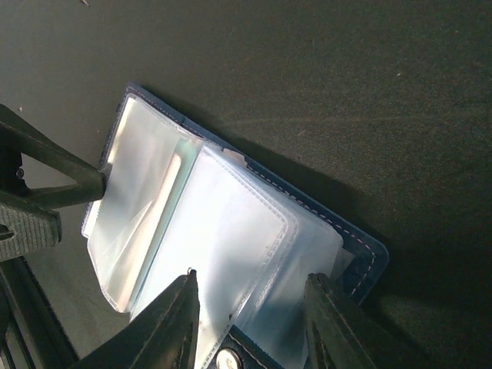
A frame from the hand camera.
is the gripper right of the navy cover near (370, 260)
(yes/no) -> no
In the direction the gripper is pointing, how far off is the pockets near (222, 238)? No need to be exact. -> Still 1 cm.
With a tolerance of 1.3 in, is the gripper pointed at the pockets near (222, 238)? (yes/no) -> yes
